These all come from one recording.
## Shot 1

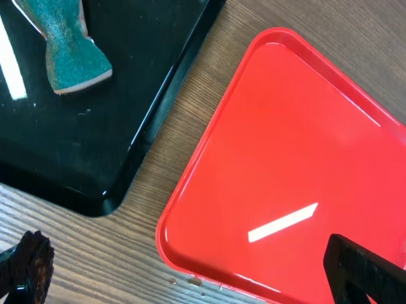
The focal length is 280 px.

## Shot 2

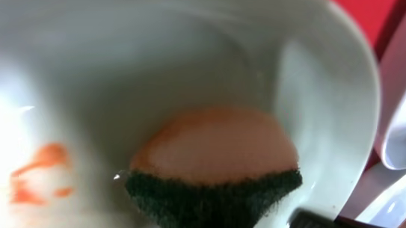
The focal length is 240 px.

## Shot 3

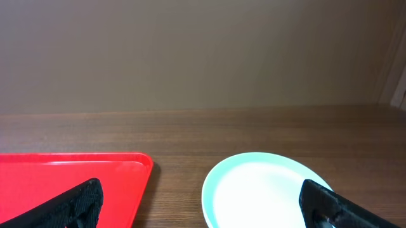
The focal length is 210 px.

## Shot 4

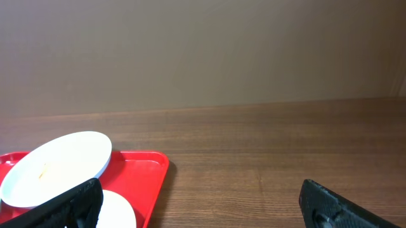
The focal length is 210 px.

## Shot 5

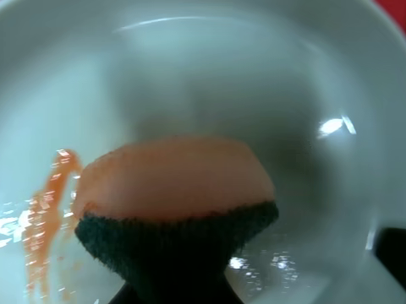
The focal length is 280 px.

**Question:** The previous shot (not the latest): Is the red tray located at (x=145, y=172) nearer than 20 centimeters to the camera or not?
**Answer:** Nope

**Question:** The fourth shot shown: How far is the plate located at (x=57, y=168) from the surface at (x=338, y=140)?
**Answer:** ~56.6 centimeters

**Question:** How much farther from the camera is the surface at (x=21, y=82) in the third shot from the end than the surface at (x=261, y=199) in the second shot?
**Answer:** 53.2 centimeters

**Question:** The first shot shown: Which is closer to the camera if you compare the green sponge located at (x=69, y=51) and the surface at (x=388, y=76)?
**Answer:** The green sponge located at (x=69, y=51)

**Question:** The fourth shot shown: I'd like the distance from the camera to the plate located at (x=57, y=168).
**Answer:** ~40.1 centimeters

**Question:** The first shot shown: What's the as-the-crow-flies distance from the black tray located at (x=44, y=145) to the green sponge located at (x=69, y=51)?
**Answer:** ~9.1 centimeters

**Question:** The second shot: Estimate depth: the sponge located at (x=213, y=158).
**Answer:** ~7.2 centimeters

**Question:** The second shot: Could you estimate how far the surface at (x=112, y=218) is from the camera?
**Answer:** ~8.8 centimeters

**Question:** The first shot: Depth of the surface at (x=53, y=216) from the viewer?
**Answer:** ~26.1 centimeters

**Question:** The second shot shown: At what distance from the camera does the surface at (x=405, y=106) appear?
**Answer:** ~14.6 centimeters

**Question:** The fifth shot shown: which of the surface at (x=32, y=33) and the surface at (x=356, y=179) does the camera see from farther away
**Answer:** The surface at (x=356, y=179)

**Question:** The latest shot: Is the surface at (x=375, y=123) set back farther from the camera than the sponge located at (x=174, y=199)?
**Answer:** Yep

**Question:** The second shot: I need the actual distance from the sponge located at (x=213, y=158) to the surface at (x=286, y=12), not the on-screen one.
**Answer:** ~4.6 centimeters

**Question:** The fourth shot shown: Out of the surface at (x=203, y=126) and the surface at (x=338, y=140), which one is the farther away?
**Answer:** The surface at (x=203, y=126)

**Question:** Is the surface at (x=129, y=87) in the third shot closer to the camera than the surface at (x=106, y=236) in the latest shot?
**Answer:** Nope

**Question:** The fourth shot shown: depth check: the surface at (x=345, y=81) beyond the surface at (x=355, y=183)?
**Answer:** Yep

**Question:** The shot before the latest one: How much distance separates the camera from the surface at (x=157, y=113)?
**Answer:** ~61.7 centimeters

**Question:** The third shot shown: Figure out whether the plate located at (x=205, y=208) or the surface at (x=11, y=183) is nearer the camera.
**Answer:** The plate located at (x=205, y=208)

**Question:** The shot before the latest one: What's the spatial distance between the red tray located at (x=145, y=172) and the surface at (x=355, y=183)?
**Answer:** ~34.8 centimeters

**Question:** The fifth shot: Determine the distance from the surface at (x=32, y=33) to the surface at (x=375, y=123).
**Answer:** ~11.6 centimeters

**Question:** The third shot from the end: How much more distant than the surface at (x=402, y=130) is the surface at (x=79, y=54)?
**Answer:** ~9.5 centimeters

